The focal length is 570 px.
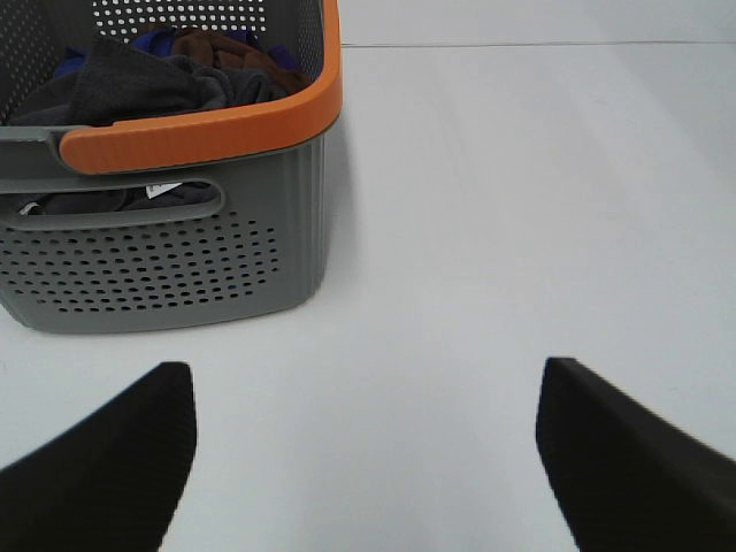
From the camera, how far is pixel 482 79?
2.184 ft

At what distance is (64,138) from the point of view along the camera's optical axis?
269mm

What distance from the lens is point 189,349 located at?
0.415 metres

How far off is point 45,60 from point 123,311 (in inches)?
11.54

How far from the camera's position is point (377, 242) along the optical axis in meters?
0.491

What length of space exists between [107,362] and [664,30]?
0.774m

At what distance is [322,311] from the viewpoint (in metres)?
0.441

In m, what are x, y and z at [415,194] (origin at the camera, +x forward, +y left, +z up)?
(0.533, -0.047, 0.053)

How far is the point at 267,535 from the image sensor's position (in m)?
0.335

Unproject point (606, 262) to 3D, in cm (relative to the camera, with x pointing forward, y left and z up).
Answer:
(48.4, -20.4, -1.0)

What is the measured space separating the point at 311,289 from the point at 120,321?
0.137 m

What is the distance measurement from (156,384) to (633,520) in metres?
0.081

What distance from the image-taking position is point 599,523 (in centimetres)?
9.6

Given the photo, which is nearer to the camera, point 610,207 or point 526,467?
point 526,467

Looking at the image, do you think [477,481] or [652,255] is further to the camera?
[652,255]

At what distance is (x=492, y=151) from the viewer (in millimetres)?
579

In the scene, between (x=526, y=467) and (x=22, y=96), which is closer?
(x=526, y=467)
